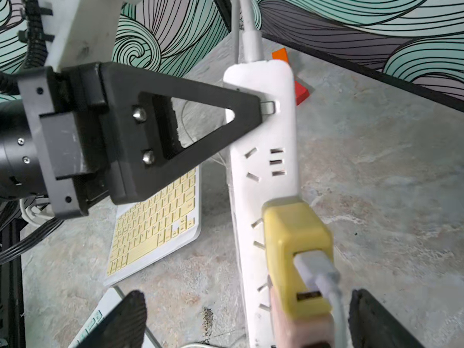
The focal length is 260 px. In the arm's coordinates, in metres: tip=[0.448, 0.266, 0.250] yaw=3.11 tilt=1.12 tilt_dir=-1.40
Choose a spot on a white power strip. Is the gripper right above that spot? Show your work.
White power strip: pixel (264, 167)
Spot straight below the gripper: (274, 316)
Offset right in the picture ≈ 0.001 m
Offset up in the picture ≈ 0.073 m
Picture right, in the arm's axes = (cos(yaw), sin(yaw)) = (cos(3.11), sin(3.11)) = (-1.000, 0.032)
Picture up, in the arm's axes = (-sin(yaw), cos(yaw)) = (-0.032, -1.000)
Move = offset right × picture right + offset up × picture up = 0.001 × (-1.000, 0.032) + 0.073 × (-0.032, -1.000) = (-0.003, -0.073) m
Target = tip + move = (0.448, 0.266) + (-0.003, -0.073) = (0.445, 0.193) m
Length of the move = √((-0.003)² + (-0.073)²) = 0.073 m
Lined up (within 0.02 m)? 0.073 ≥ 0.02, so no
